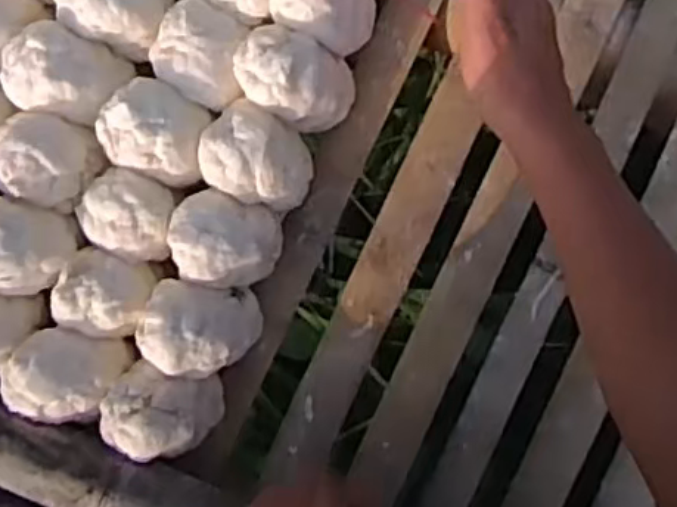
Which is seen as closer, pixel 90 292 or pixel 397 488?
pixel 90 292

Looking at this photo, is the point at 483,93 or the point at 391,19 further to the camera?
the point at 391,19

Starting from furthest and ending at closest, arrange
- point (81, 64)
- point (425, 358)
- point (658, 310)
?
point (425, 358) > point (81, 64) > point (658, 310)

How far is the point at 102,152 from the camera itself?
2.093 ft

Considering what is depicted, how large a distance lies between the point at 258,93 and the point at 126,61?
12.2 centimetres

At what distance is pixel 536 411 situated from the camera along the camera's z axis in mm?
683

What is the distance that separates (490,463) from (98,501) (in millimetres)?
291

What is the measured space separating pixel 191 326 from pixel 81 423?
11.3cm

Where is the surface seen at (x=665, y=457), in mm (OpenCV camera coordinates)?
(167, 105, 478)

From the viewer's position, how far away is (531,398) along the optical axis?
26.91 inches

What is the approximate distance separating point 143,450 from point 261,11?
326 mm

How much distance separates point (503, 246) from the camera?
0.682m

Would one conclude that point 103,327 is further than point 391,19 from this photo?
No

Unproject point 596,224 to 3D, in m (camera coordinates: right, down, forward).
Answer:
(0.144, -0.017, 0.514)

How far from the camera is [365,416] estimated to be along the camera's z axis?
2.210 feet

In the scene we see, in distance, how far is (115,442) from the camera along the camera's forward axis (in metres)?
0.600

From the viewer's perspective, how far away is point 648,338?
1.611 feet

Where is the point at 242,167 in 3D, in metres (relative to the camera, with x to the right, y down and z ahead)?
(-0.067, -0.060, 0.606)

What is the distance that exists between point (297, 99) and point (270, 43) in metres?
0.043

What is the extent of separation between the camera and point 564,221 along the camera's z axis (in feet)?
1.741

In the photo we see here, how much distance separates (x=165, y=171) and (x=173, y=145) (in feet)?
0.071

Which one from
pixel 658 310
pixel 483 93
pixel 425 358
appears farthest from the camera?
pixel 425 358

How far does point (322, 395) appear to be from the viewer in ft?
2.215
